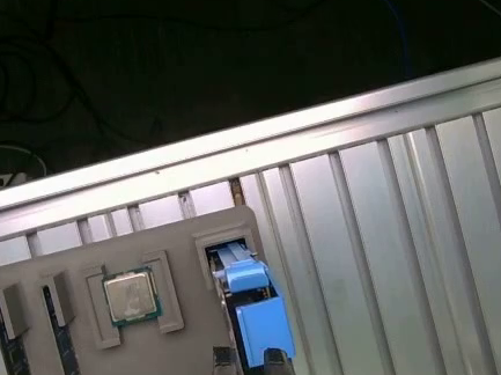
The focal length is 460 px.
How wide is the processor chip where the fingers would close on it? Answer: 3 centimeters
